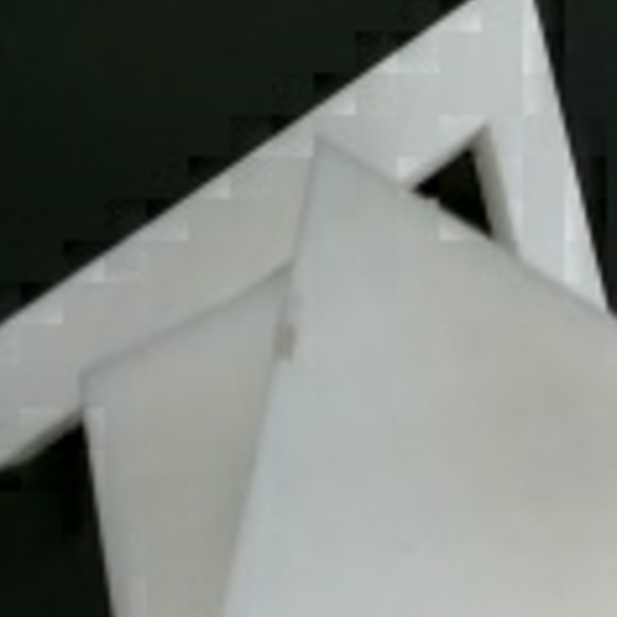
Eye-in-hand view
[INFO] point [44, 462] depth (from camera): 10.4 inches
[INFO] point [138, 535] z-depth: 5.0 inches
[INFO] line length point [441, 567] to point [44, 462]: 7.8 inches
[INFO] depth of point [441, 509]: 3.7 inches
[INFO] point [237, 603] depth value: 3.7 inches
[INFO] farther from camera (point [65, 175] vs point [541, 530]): point [65, 175]
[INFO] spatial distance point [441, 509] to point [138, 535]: 2.1 inches
